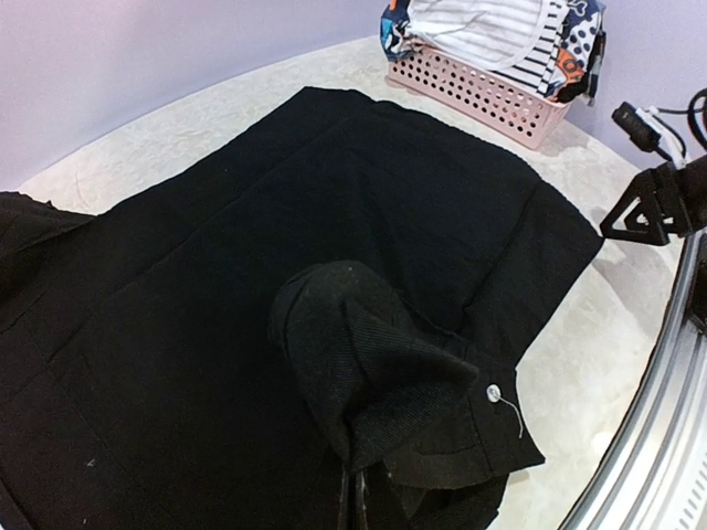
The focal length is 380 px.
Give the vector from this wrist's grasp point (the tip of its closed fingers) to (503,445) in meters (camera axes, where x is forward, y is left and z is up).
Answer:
(0.126, -0.102, -0.073)

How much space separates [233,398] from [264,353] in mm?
42

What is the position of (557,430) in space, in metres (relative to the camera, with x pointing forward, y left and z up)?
(0.247, -0.164, -0.136)

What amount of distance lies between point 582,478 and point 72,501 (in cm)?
38.7

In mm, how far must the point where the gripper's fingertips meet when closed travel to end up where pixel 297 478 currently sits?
163

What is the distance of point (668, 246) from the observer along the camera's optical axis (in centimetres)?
38.0

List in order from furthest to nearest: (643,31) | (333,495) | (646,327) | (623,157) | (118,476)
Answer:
(623,157) > (643,31) > (646,327) > (118,476) > (333,495)

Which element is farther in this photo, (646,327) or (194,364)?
(646,327)

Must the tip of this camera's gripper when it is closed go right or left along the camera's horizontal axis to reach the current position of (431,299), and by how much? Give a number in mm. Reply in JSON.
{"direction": "right", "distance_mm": 68}

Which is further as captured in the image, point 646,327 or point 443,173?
point 443,173

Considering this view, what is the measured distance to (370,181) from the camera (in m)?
0.402

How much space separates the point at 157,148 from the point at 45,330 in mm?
277

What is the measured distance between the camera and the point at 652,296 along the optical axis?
1.082 ft

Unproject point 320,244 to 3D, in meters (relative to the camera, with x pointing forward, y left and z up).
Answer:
(0.344, 0.027, 0.014)

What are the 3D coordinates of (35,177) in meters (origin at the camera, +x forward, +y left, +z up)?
(0.409, 0.463, 0.121)

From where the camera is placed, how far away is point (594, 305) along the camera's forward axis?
32.1 centimetres

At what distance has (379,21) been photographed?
0.689 m

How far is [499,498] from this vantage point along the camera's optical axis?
0.212 meters

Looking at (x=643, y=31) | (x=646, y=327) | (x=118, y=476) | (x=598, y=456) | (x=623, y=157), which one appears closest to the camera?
(x=118, y=476)

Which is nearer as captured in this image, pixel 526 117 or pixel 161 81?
pixel 526 117

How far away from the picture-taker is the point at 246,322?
0.291 metres

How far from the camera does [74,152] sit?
0.441m

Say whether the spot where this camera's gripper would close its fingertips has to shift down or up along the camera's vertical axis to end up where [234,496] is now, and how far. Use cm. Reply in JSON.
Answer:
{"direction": "down", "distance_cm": 10.6}

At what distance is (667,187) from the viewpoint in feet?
0.776

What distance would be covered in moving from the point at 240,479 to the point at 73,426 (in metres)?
0.145

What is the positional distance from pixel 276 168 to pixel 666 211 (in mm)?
396

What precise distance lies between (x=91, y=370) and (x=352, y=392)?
0.909ft
